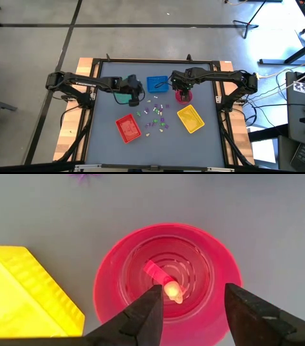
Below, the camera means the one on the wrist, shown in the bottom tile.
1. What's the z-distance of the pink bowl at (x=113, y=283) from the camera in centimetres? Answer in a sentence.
From where the picture was taken, the pink bowl at (x=113, y=283) is about 19.3 cm away.
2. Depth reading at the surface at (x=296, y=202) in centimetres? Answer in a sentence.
The range from the camera to the surface at (x=296, y=202) is 18.4 cm.
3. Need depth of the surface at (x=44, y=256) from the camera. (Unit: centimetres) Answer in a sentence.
From where the picture was taken, the surface at (x=44, y=256) is about 20.5 cm away.
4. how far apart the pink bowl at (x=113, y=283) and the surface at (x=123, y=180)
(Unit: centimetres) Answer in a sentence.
The actual distance between the pink bowl at (x=113, y=283) and the surface at (x=123, y=180) is close to 9.2 cm.
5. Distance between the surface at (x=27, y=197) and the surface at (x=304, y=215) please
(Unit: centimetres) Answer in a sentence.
The Euclidean distance from the surface at (x=27, y=197) to the surface at (x=304, y=215) measures 25.3 cm.
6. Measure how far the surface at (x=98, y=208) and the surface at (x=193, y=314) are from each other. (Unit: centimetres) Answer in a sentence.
Measured point to point, the surface at (x=98, y=208) and the surface at (x=193, y=314) are 13.7 cm apart.
